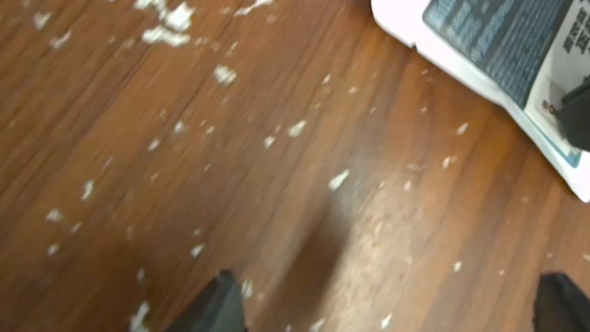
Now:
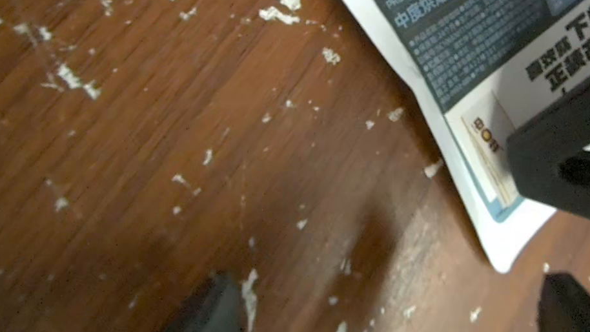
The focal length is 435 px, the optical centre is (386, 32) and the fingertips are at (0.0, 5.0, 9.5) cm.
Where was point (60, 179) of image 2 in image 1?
out of view
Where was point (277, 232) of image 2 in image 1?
[169, 262]
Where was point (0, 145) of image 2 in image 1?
out of view
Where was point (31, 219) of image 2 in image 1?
out of view
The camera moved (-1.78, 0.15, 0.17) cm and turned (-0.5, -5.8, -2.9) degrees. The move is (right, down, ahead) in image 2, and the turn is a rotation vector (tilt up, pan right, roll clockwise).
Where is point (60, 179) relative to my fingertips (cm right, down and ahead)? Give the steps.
In image 1: out of view, so can't triangulate
Depth by eye ≈ 10.0 cm
Right of the camera ≈ -7.5 cm
Down from the camera ≈ 3.1 cm
From the fingertips = (right, down, depth) - fingertips = (-7.5, 3.1, 10.0) - (0.0, 5.0, 9.5) = (-7.5, -1.9, 0.5) cm
Would closing now pinch that exact spot? no
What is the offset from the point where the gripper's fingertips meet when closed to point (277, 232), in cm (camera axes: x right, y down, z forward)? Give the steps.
In image 1: (169, 262)
Lens distortion: small
With the camera's turn undone = (169, 262) rotated by (0.5, 5.8, 2.9) degrees = (212, 237)
Disparity in x = 212 - 277 = -65 px
Pixels from centre = 212 - 386 = -174 px
Depth = (focal length * move right - pixels from centre * move ahead) / disparity = (435 * (-1.78) - (-174) * 0.17) / (-65) = (-774.3 - (-29.58)) / (-65) = -744.72 / (-65) = 11.5 cm
Right of the camera ≈ -2.9 cm
Down from the camera ≈ 4.9 cm
From the fingertips = (right, down, depth) - fingertips = (-2.9, 4.9, 11.5) - (0.0, 5.0, 9.5) = (-2.9, -0.1, 2.0) cm
Would closing now pinch that exact spot? no
